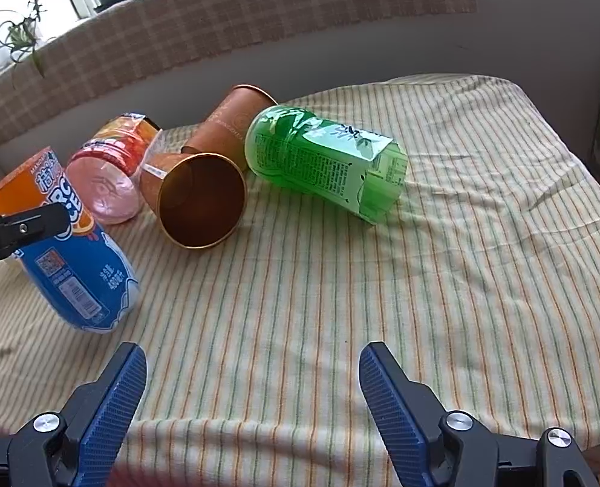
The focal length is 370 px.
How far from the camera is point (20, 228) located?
144 mm

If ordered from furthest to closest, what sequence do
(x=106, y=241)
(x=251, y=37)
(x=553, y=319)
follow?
1. (x=251, y=37)
2. (x=106, y=241)
3. (x=553, y=319)

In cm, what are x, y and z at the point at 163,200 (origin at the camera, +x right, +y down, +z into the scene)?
(-10.3, -3.3, 26.7)

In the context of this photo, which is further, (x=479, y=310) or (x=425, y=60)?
(x=425, y=60)

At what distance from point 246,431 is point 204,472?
0.03 m

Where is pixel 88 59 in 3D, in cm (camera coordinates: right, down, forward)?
(-33.3, -30.4, 47.9)

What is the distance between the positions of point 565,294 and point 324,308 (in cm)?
15.5

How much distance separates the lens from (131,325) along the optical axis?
0.24 m

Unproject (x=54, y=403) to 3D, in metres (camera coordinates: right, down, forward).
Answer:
(-0.168, 0.113, 0.202)

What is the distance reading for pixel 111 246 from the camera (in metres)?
0.22

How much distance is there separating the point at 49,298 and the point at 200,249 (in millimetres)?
123

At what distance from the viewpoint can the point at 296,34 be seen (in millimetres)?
478

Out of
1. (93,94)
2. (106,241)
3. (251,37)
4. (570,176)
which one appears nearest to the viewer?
(106,241)

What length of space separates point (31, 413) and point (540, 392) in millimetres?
323

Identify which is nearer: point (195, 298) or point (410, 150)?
point (195, 298)

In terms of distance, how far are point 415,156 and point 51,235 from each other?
0.917 ft

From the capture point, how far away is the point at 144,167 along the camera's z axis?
0.30 meters

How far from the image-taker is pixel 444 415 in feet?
0.25

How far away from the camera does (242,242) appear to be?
0.920ft

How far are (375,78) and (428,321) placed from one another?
43.6 cm

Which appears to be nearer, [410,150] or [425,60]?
[410,150]

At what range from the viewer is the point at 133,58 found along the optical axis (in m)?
0.49

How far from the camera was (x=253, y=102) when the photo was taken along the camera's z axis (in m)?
0.32
